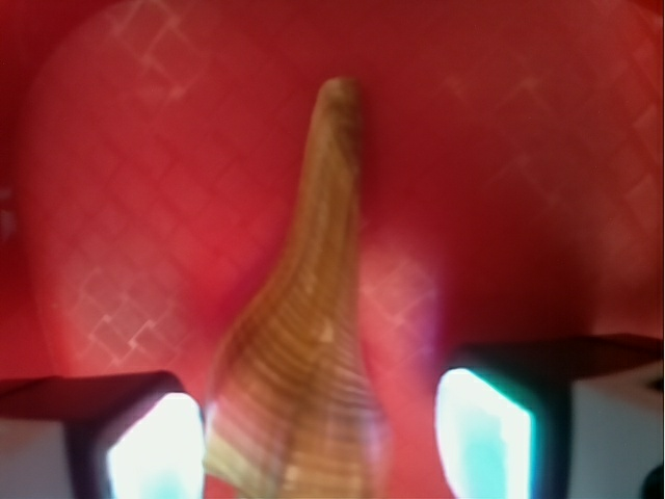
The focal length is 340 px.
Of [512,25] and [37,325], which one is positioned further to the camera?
[37,325]

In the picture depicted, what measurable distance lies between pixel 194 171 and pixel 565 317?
0.074 meters

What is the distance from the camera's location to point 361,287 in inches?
2.51

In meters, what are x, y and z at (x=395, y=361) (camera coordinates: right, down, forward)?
(0.016, 0.021, 0.069)

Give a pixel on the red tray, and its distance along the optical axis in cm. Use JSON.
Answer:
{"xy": [540, 156], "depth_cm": 5.4}

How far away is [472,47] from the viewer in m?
0.051

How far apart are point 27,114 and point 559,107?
9.6 centimetres

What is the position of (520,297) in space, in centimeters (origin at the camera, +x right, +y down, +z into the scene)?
(3.7, 0.8, 6.1)

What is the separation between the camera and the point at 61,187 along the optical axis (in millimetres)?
67

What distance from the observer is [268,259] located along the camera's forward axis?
0.067m

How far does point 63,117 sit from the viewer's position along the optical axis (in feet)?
0.206

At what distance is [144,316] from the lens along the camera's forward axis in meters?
0.073

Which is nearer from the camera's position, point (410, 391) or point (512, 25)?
point (512, 25)

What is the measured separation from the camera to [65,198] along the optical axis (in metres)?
0.068

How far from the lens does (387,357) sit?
0.225 feet

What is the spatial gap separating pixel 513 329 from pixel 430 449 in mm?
34

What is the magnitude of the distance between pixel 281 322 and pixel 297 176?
0.087ft

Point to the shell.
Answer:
(302,344)
